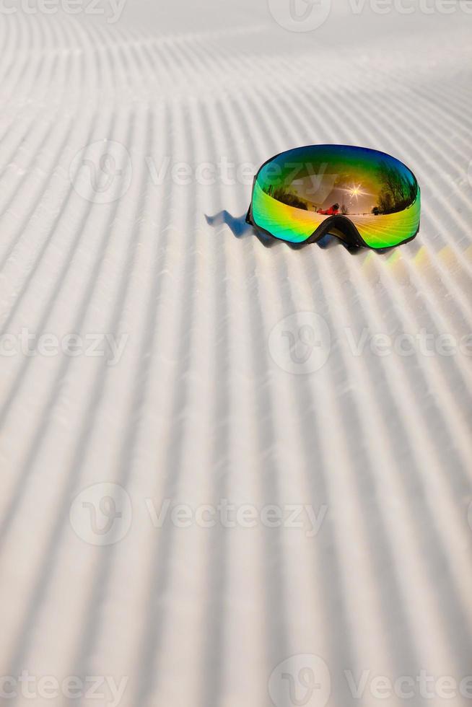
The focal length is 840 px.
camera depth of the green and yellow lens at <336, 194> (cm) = 83.0
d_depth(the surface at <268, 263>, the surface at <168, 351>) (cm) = 11.4
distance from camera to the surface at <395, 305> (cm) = 75.9
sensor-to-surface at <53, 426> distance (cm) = 63.9
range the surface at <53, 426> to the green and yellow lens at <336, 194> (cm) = 37.2
